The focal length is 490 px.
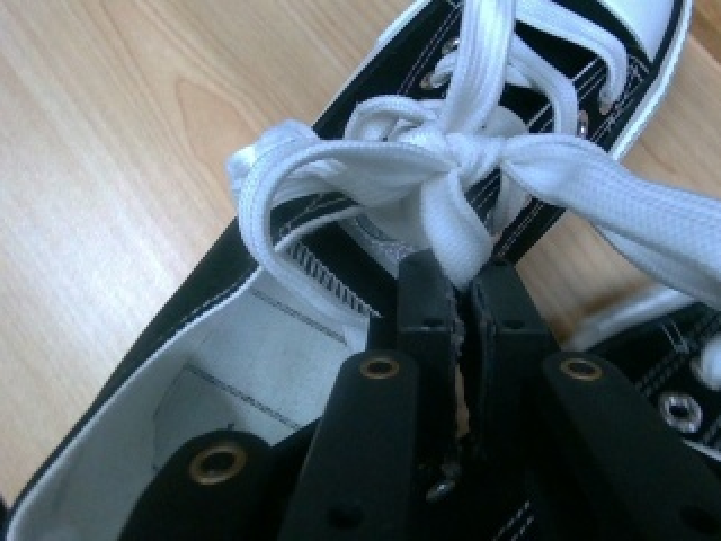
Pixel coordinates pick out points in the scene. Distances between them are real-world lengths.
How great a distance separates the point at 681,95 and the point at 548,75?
0.10 m

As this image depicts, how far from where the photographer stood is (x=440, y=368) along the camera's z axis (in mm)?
81

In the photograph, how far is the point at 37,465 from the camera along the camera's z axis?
0.554 feet

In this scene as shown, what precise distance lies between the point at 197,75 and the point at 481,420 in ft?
0.57

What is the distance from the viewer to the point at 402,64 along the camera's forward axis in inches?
5.46

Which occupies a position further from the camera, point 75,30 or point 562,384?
point 75,30

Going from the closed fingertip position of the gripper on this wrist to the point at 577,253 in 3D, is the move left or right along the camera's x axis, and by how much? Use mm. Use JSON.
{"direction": "right", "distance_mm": 63}

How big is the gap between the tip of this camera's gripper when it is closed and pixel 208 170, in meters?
0.12

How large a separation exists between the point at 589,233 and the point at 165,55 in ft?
0.58

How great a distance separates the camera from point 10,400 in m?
0.17

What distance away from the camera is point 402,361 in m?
0.07

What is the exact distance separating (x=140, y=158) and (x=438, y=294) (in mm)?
145

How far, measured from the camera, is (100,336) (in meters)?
0.18

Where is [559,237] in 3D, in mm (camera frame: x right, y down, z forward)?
(75, -12, 177)

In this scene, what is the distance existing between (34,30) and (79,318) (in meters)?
0.12

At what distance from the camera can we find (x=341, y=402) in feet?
0.22

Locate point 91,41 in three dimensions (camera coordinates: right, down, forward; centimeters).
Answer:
(-10.5, -9.0, 20.1)

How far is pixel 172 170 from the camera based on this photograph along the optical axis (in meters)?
0.19

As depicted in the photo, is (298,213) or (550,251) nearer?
(298,213)

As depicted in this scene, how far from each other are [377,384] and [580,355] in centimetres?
3.3

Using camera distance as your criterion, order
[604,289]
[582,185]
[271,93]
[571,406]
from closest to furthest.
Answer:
1. [571,406]
2. [582,185]
3. [604,289]
4. [271,93]

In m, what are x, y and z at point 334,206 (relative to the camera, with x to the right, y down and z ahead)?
(-0.006, -0.015, 0.117)

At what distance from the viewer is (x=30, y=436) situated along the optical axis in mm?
171

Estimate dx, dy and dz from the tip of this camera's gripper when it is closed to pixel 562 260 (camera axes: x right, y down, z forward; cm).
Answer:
(5.6, -1.2, 6.4)

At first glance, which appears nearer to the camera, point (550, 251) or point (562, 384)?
point (562, 384)

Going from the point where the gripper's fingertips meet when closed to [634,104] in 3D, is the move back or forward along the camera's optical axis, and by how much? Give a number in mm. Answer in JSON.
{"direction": "forward", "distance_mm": 31}

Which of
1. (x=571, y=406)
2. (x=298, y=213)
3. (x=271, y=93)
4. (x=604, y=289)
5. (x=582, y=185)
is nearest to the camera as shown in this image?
(x=571, y=406)
